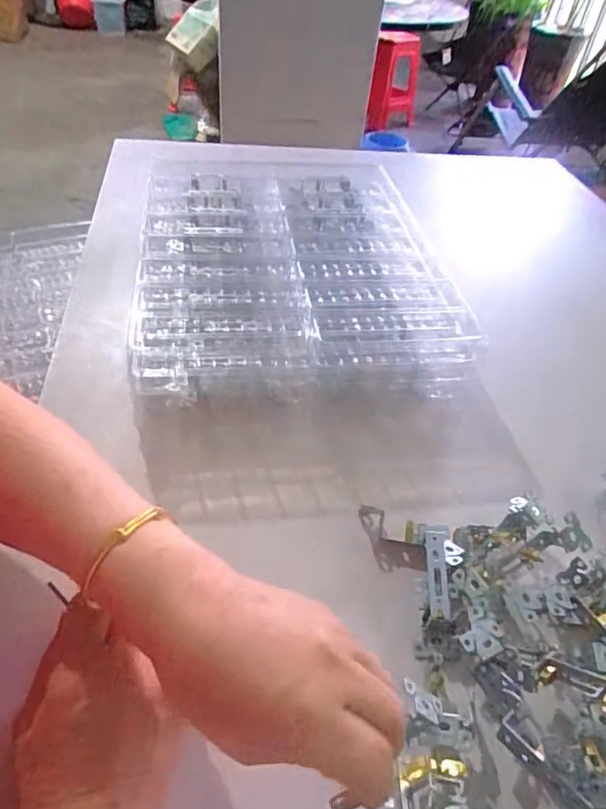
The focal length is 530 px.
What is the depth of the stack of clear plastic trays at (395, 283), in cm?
66.3
